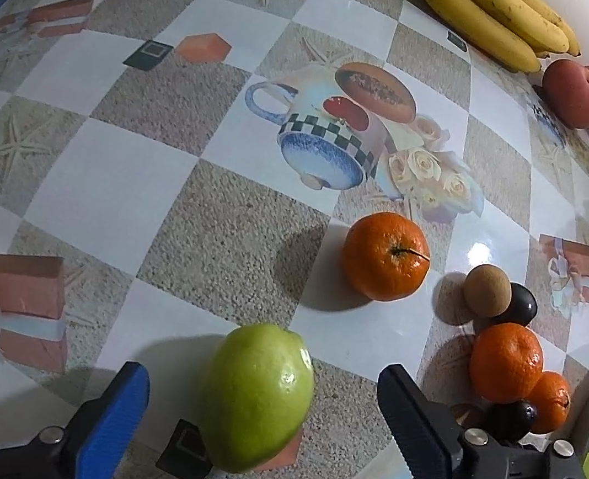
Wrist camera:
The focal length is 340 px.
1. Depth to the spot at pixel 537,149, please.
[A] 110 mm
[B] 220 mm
[B] 220 mm
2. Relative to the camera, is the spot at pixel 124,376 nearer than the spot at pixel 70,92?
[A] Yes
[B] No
[A] Yes
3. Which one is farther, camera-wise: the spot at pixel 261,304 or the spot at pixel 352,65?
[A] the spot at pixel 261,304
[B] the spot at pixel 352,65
[B] the spot at pixel 352,65
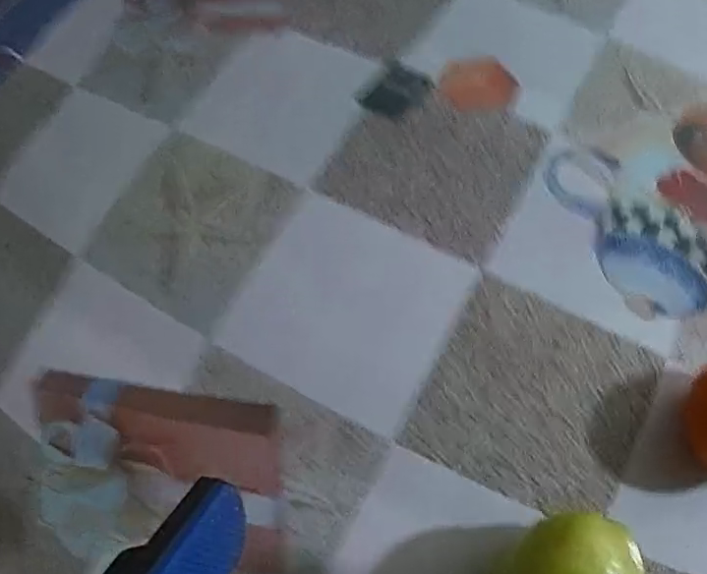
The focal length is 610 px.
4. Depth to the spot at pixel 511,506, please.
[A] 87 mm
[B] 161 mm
[B] 161 mm
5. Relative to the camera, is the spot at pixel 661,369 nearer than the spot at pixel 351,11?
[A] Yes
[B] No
[A] Yes
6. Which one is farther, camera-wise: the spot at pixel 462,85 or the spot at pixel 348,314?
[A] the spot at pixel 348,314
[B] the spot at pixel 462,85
[B] the spot at pixel 462,85
